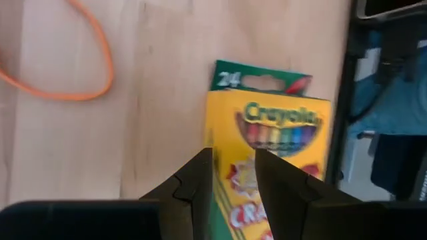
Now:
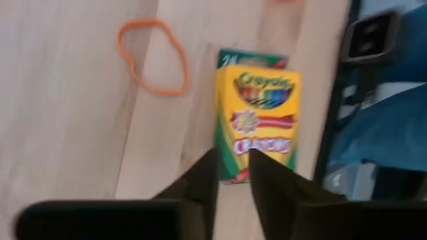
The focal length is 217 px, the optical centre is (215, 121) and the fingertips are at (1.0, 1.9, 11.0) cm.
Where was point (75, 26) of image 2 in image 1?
out of view
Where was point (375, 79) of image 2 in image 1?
[413, 44]
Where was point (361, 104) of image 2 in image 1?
[387, 83]
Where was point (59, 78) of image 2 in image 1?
out of view
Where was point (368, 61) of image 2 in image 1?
[400, 15]
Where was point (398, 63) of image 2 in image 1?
out of view
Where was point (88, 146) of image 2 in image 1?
out of view
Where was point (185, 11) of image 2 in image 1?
out of view
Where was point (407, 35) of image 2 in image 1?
out of view
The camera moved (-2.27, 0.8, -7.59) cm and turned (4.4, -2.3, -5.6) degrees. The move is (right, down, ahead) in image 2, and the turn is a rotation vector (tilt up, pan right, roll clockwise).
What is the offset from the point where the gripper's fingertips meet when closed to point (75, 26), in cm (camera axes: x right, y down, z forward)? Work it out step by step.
In image 1: out of view, so can't triangulate
Estimated depth ≈ 15.4 cm
Right of the camera ≈ -10.1 cm
Down from the camera ≈ -6.9 cm
From the fingertips = (right, down, depth) - fingertips = (-10.1, -6.9, 15.4) - (1.0, 1.9, 11.0) = (-11.1, -8.8, 4.4) cm
Is that point where the fingertips would close? no
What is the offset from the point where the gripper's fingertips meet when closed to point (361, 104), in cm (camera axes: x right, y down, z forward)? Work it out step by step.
In image 1: (387, 83)
Lens distortion: small
With the camera's turn undone = (387, 83) rotated by (-4.4, 2.3, 5.6) degrees = (402, 117)
Shift in x = 402 - 361 = 41 px
Pixels from centre = 402 - 215 = 187 px
Depth = (focal length × move right - pixels from centre × move ahead) / shift = (217 × (-2.27) - 187 × (-7.59)) / 41 = (-492.59 - (-1419.33)) / 41 = 926.74 / 41 = 22.6 cm
Right of the camera ≈ 15.5 cm
Down from the camera ≈ -1.9 cm
From the fingertips = (right, down, depth) - fingertips = (15.5, -1.9, 22.6) - (1.0, 1.9, 11.0) = (14.5, -3.8, 11.6) cm
Is that point where the fingertips would close? no
